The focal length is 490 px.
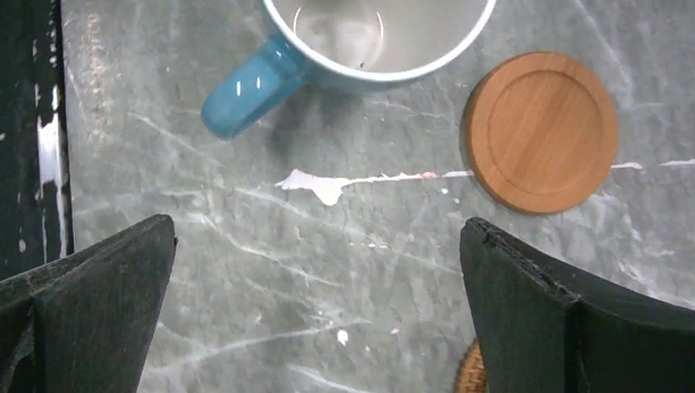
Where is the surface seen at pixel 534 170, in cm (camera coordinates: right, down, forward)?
(10.4, -1.5, 27.5)

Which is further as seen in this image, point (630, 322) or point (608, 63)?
point (608, 63)

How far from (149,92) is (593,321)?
22.9 centimetres

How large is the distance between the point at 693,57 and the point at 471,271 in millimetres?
256

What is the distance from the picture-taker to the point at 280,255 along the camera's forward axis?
26.1 centimetres

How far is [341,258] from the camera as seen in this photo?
26.7 cm

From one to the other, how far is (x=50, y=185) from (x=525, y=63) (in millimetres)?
255

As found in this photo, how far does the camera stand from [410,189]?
0.887 feet

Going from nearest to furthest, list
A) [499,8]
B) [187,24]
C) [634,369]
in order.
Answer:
[634,369]
[187,24]
[499,8]

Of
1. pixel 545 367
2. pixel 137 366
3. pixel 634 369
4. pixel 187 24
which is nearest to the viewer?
pixel 634 369

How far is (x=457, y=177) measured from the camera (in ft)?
0.900

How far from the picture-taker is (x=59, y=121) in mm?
237

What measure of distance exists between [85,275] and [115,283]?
0.042 ft

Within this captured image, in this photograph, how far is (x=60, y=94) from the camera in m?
0.237

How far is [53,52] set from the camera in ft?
0.766

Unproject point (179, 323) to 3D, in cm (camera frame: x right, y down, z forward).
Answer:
(-8.7, 6.5, 25.5)

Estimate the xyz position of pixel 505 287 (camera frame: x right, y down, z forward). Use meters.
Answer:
(0.034, 0.019, 0.108)

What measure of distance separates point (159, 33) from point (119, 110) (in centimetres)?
4.4

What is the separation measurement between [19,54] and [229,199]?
12.4 cm

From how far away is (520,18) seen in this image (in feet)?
0.896

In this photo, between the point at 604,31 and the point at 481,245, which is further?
the point at 604,31

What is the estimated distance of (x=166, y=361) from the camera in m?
0.256

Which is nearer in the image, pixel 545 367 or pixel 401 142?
pixel 545 367
